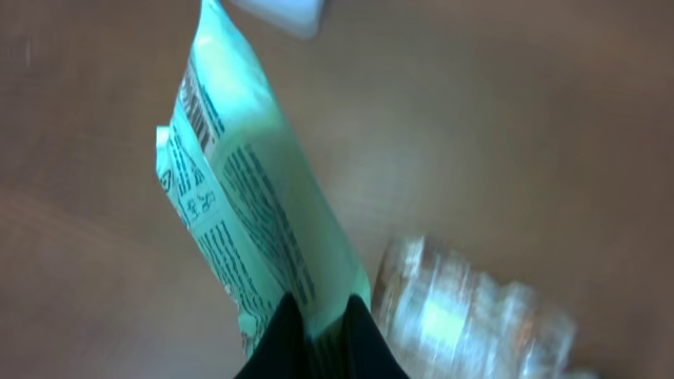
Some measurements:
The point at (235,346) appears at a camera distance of 0.282 metres.
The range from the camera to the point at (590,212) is 0.298 metres.
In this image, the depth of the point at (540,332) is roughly 0.291 metres.
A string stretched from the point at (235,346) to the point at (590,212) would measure 0.327 metres.
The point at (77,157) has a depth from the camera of 0.282 metres.
